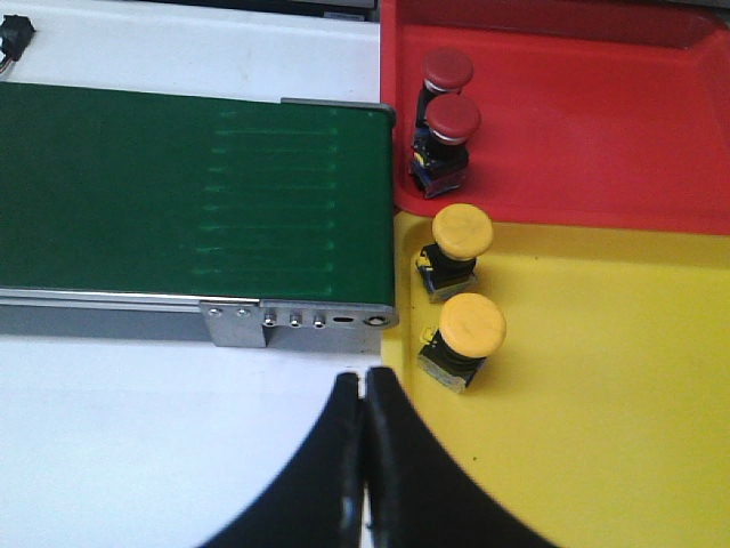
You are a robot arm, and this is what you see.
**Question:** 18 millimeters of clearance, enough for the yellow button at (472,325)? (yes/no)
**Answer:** no

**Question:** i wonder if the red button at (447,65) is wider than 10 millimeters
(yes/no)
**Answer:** yes

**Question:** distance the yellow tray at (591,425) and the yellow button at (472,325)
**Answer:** 123 millimeters

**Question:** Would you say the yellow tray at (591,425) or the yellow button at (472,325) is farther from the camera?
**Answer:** the yellow tray

